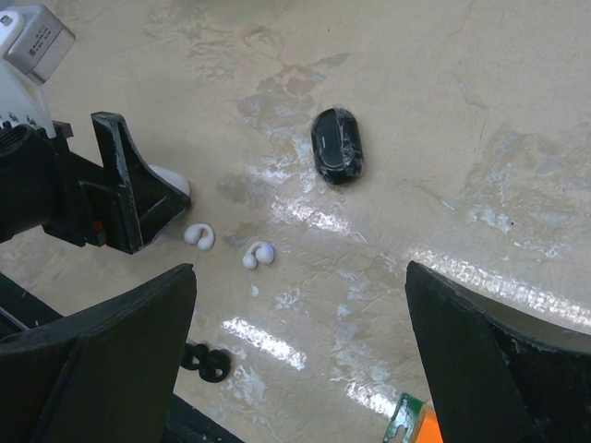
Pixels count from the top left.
Looking at this photo, what's the depth of the black earbuds at [209, 361]?
That's 29.4 centimeters.
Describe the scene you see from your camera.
A few small items, including white earbuds, small dark rounded pieces and a glossy black case, are spread on a mottled beige surface with bright patches of reflected light. Another robot arm with a black gripper reaches in from the left, next to a white object. Two dark fingers show at the lower part of the view, and something green and orange is partly visible at the bottom edge.
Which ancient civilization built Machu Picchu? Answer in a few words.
The Inca
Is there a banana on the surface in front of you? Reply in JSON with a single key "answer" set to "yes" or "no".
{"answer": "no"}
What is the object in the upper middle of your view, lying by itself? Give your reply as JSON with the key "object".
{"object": "glossy black case with rounded corners"}
How wide is the black charging case at [337, 145] where the fingers would close on it?
The black charging case at [337, 145]: about 3.7 centimeters.
